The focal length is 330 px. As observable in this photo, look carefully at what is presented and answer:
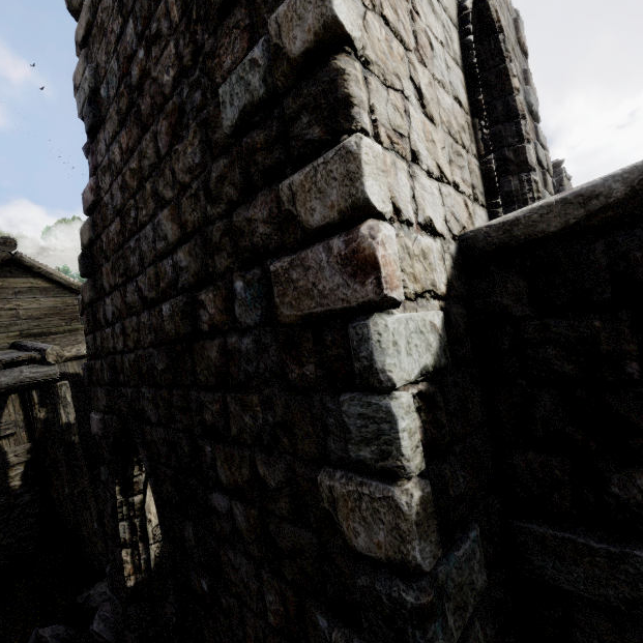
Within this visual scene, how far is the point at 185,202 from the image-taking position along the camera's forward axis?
2.76 meters

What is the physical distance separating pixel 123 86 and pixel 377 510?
15.2ft

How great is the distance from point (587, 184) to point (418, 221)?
921 mm

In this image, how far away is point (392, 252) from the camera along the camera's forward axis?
154 centimetres

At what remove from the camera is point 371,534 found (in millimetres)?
1561

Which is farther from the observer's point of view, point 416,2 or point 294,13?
point 416,2

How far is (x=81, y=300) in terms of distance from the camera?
546 cm

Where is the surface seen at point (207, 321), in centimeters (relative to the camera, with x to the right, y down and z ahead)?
(-90, 0, 263)

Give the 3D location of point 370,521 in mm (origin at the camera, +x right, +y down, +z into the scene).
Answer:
(230, 940, 1560)

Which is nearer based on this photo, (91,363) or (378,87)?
(378,87)

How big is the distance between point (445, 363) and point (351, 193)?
42.0 inches

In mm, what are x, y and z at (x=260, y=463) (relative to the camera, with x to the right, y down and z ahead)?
(-415, 966, 2257)

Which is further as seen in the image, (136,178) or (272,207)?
(136,178)

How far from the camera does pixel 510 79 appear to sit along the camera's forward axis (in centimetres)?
427

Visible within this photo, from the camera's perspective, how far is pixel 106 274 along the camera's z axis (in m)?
4.50

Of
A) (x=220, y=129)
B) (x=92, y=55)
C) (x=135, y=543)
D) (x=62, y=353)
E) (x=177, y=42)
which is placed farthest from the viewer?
(x=62, y=353)

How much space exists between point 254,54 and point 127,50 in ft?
8.18

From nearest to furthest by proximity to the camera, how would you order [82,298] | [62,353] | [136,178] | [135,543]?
[136,178] → [135,543] → [82,298] → [62,353]

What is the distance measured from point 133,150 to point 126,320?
1904 mm

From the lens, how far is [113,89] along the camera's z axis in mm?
3804

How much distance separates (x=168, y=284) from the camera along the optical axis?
10.2 ft

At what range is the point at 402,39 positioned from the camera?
2101mm

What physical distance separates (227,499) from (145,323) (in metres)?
2.06
